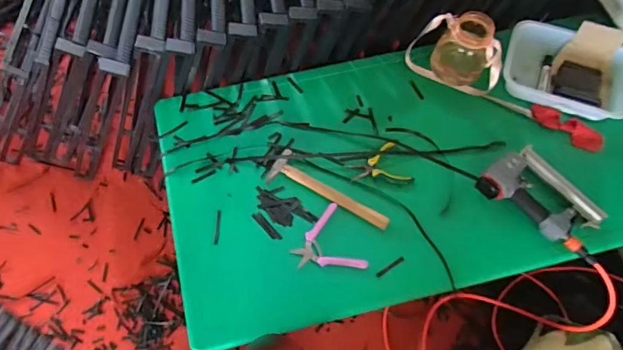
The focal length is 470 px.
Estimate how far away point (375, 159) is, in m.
1.02
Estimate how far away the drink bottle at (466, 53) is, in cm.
108.1
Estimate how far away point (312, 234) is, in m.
0.96
